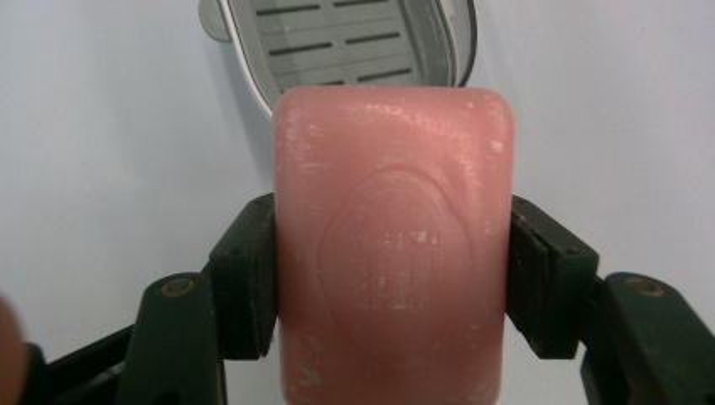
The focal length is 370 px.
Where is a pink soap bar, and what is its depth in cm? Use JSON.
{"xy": [393, 154], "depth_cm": 7.2}
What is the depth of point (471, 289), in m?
0.08
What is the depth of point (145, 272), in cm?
17.2
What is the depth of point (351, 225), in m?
0.07
